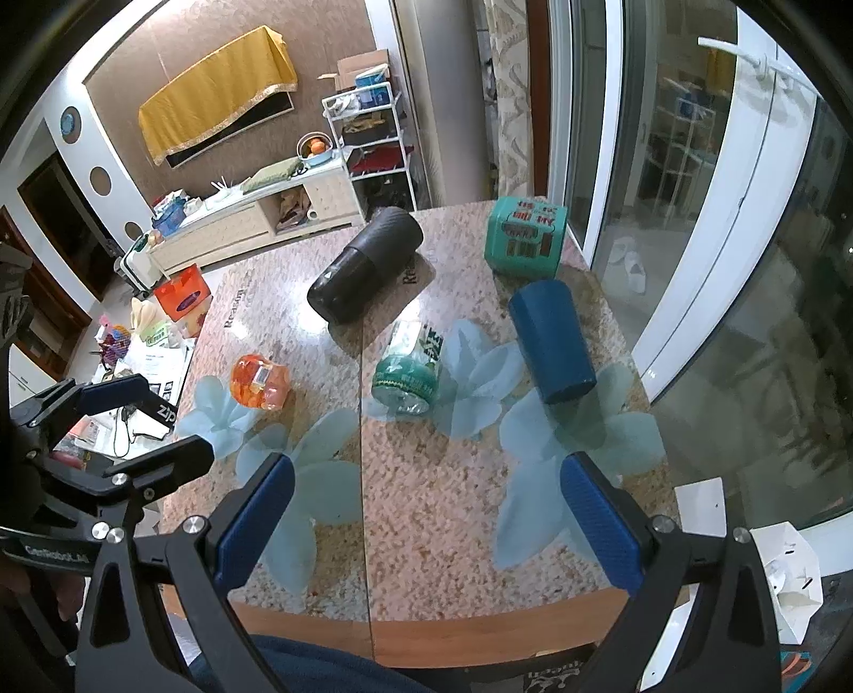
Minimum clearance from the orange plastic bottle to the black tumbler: 77 mm
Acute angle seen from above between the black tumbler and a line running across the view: 53 degrees
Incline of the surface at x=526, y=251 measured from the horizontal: 61 degrees
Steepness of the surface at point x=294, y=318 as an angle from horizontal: 0 degrees
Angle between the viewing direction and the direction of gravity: 35 degrees
